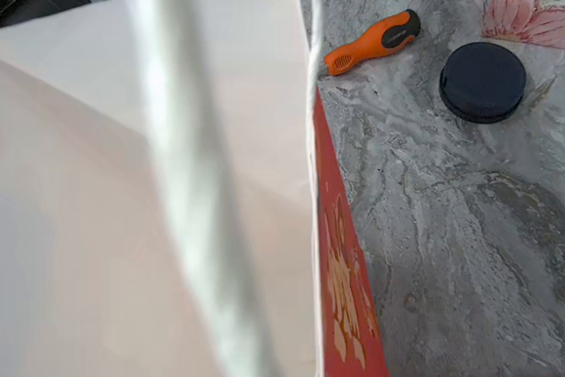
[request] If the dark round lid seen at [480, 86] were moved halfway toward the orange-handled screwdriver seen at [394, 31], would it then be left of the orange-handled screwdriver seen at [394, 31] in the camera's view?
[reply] no
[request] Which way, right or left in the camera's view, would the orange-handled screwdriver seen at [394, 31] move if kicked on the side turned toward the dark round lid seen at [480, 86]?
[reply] left
